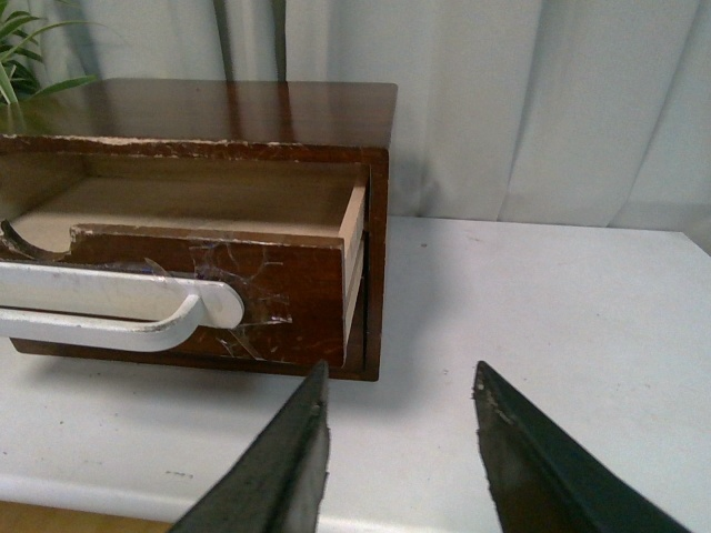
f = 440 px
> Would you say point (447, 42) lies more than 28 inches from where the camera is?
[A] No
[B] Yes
A
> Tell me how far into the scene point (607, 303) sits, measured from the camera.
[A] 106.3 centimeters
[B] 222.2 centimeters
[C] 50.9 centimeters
C
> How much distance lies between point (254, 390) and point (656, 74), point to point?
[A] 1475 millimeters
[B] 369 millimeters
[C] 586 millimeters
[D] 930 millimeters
C
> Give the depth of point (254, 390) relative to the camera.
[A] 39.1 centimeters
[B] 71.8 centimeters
A
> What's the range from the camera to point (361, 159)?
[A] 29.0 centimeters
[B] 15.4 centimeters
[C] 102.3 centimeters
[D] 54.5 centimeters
A
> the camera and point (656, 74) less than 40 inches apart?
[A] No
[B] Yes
B
